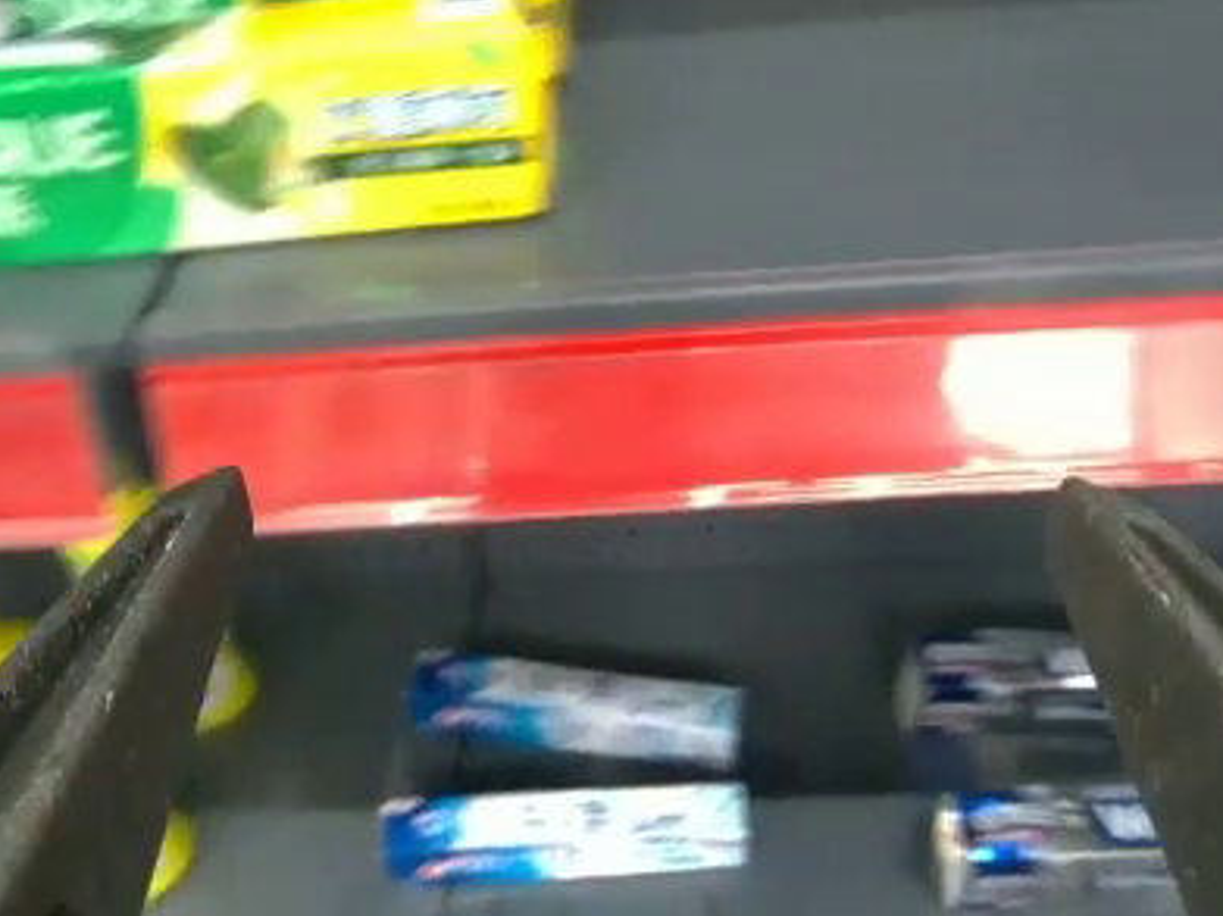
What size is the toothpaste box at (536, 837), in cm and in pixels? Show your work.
Physical span ≈ 21.2 cm
Opposite edges: (386, 845), (748, 826)
Apparent span = √((748 - 386)² + (845 - 826)²) = 362 px
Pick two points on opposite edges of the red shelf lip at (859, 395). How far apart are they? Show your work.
Physical span ≈ 4.2 cm
Opposite edges: (855, 320), (866, 498)
Apparent span = √((866 - 855)² + (498 - 320)²) = 178 px
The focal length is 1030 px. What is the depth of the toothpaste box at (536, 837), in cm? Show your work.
Depth = focal length × physical span / apparent span = 1030 × 21.2 / 362 = 60.3 cm
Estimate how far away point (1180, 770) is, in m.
0.099
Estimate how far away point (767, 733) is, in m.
0.658
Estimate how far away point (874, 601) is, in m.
0.709
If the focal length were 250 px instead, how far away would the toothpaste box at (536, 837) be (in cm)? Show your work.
Depth = focal length × physical span / apparent span = 250 × 21.2 / 362 = 14.6 cm
